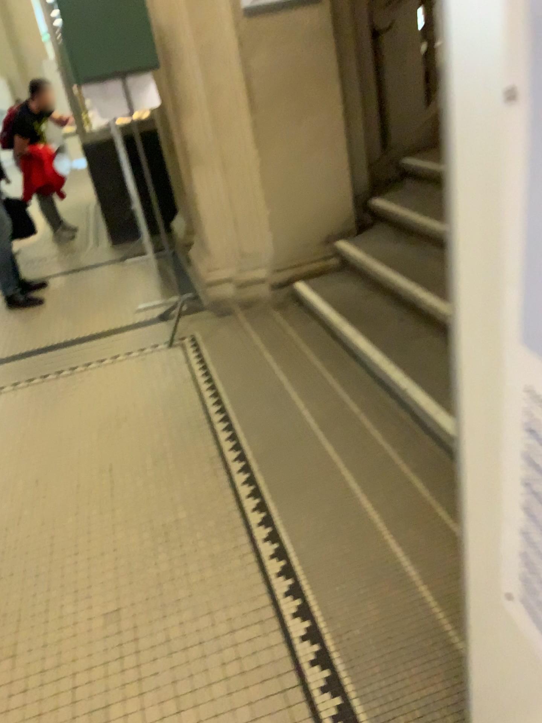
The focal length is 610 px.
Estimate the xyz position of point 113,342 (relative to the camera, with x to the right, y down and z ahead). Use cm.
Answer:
(-98, -11, 374)

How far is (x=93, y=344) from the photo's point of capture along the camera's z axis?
3758mm

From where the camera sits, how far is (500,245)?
2.14 ft

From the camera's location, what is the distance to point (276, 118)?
335 cm

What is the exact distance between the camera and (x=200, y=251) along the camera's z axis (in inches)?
152

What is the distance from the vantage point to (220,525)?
6.86ft

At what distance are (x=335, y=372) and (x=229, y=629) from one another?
56.6 inches

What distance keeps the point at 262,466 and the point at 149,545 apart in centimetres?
52

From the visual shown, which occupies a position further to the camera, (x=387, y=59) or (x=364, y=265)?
(x=387, y=59)

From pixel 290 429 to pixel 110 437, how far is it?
830 millimetres

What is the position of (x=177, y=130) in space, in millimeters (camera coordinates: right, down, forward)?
(-563, -1370, 3621)

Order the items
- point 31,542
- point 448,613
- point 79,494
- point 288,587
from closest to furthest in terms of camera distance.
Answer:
1. point 448,613
2. point 288,587
3. point 31,542
4. point 79,494

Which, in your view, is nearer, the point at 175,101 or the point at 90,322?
the point at 175,101

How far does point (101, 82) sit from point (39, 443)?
1832 millimetres

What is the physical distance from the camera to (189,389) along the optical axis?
300 cm

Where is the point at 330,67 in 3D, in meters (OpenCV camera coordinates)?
(0.32, -1.59, 3.31)

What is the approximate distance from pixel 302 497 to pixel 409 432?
53cm

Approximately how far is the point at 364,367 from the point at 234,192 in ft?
4.90

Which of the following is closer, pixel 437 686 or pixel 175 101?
pixel 437 686

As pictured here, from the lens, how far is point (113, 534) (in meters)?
2.14

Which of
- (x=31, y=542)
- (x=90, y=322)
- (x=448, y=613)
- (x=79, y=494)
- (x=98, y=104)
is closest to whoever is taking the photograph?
(x=448, y=613)

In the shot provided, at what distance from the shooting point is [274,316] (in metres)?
3.63

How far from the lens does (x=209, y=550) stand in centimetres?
199
